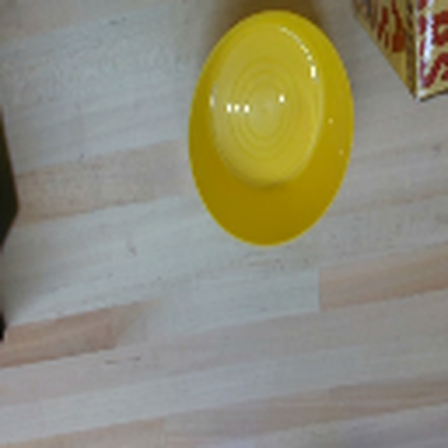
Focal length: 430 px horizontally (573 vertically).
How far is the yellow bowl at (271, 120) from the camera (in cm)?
32.0
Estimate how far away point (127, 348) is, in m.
0.42
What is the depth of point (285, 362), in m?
0.43
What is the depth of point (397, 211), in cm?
37.5
